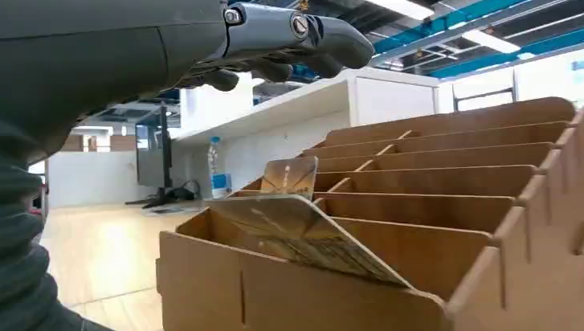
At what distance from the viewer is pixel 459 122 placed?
25.4 centimetres

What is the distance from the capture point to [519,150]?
189 mm

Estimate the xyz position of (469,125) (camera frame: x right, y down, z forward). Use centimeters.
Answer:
(12.3, -2.8, 24.8)

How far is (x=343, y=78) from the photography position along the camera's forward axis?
1.776 ft

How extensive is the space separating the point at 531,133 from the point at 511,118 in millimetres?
32

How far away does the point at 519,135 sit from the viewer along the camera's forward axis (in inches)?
8.02

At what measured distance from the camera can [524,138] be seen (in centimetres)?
20.2

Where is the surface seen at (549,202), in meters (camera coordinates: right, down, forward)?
(0.107, 0.016, 0.150)

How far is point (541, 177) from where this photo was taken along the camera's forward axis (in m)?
0.148

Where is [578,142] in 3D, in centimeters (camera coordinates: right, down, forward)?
(14.5, -1.2, 18.2)

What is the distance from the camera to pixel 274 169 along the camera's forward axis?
10.39 inches

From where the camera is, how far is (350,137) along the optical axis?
1.092 ft

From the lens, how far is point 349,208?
0.204 metres
